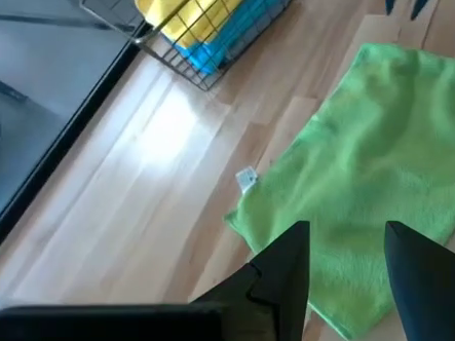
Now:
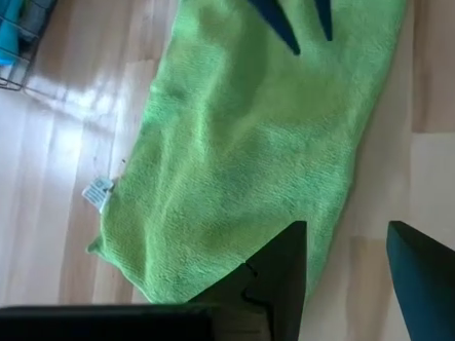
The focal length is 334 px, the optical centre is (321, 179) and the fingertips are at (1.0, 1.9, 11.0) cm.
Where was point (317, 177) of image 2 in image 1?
[431, 213]
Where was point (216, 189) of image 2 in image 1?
[349, 200]
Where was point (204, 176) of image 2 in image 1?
[341, 188]
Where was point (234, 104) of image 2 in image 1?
[377, 146]
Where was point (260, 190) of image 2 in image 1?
[382, 211]
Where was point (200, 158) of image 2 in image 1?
[342, 175]
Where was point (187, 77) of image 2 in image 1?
[343, 117]
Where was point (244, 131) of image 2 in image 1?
[381, 166]
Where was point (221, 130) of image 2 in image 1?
[364, 161]
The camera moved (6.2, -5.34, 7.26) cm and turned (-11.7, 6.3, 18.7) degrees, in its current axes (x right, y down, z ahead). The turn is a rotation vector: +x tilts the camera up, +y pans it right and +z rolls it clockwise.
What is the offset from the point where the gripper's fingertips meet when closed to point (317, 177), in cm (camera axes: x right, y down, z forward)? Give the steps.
In image 1: (431, 213)
Lens distortion: small
Corrected for the turn = (431, 213) rotated by (11.7, -6.3, -18.7) degrees = (387, 115)
Disparity in x = 387 - 317 = 70 px
Pixels from centre = 387 - 321 = 66 px
Depth = (focal length × move right - pixels from centre × move ahead) / disparity = (334 × 6.2 - 66 × 7.26) / 70 = (2070.8 - 479.16) / 70 = 1591.64 / 70 = 22.7 cm
Right of the camera = (x - centre x) × depth / focal length = (317 - 321) × 22.7 / 334 = -0.3 cm
Down from the camera = (y - centre y) × depth / focal length = (177 - 179) × 22.7 / 334 = -0.1 cm
From the fingertips = (right, down, depth) - fingertips = (-0.3, -0.1, 22.7) - (1.0, 1.9, 11.0) = (-1.3, -2.0, 11.7) cm
Between the fingers? no
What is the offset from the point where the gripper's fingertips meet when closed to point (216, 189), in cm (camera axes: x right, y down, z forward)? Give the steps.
In image 1: (349, 200)
Lens distortion: small
Corrected for the turn = (349, 200) rotated by (11.7, -6.3, -18.7) degrees = (307, 128)
Disparity in x = 307 - 216 = 91 px
Pixels from centre = 307 - 321 = -14 px
Depth = (focal length × move right - pixels from centre × move ahead) / disparity = (334 × 6.2 - (-14) × 7.26) / 91 = (2070.8 - (-101.64)) / 91 = 2172.44 / 91 = 23.9 cm
Right of the camera = (x - centre x) × depth / focal length = (216 - 321) × 23.9 / 334 = -7.5 cm
Down from the camera = (y - centre y) × depth / focal length = (189 - 179) × 23.9 / 334 = 0.7 cm
From the fingertips = (right, down, depth) - fingertips = (-7.5, 0.7, 23.9) - (1.0, 1.9, 11.0) = (-8.5, -1.2, 12.9) cm
Between the fingers? no
